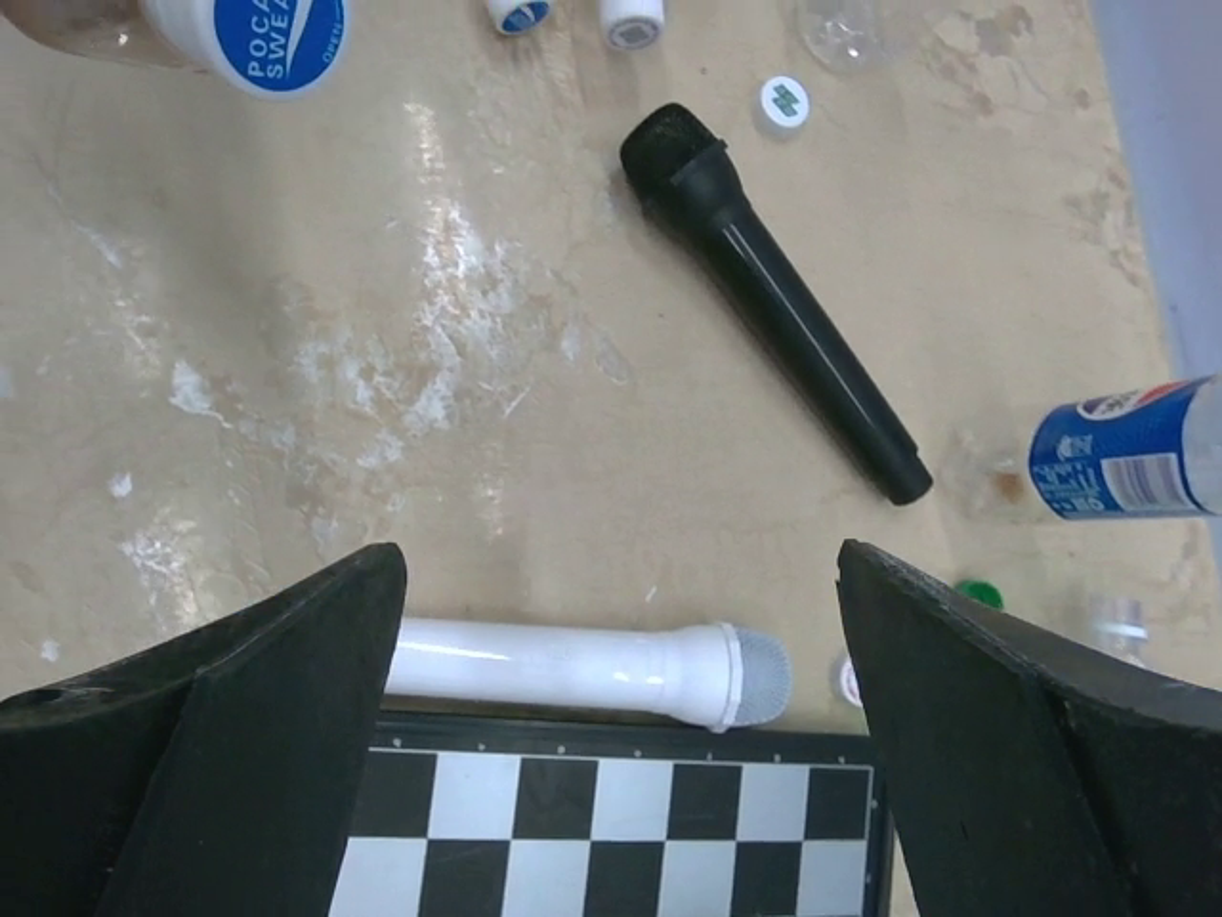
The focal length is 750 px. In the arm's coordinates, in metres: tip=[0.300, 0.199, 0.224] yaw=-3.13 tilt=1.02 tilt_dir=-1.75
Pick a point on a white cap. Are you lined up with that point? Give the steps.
White cap: pixel (277, 52)
Going straight down, the gripper lands at: (490, 556)
Offset right in the picture ≈ -0.066 m
Offset up in the picture ≈ 0.091 m
Picture right, in the arm's axes = (cos(yaw), sin(yaw)) = (cos(-3.13), sin(-3.13)) = (-1.000, -0.012)
Picture up, in the arm's axes = (-sin(yaw), cos(yaw)) = (0.012, -1.000)
Move = offset right × picture right + offset up × picture up = -0.066 × (-1.000, -0.012) + 0.091 × (0.012, -1.000) = (0.067, -0.090) m
New position = tip + move = (0.300, 0.199) + (0.067, -0.090) = (0.367, 0.109) m
Distance to move = √(0.067² + (-0.090)²) = 0.112 m
Lined up (within 0.02 m)? 0.112 ≥ 0.02, so no
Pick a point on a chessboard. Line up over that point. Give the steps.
Chessboard: pixel (485, 816)
Going straight down, the gripper lands at: (490, 556)
Offset right in the picture ≈ -0.001 m
Offset up in the picture ≈ -0.111 m
Picture right, in the arm's axes = (cos(yaw), sin(yaw)) = (cos(-3.13), sin(-3.13)) = (-1.000, -0.012)
Picture up, in the arm's axes = (-sin(yaw), cos(yaw)) = (0.012, -1.000)
Move = offset right × picture right + offset up × picture up = -0.001 × (-1.000, -0.012) + (-0.111) × (0.012, -1.000) = (0.000, 0.111) m
New position = tip + move = (0.300, 0.199) + (0.000, 0.111) = (0.300, 0.310) m
Distance to move = √(0.000² + 0.111²) = 0.111 m
Lined up to begin with (within 0.02 m)? 0.111 ≥ 0.02, so no
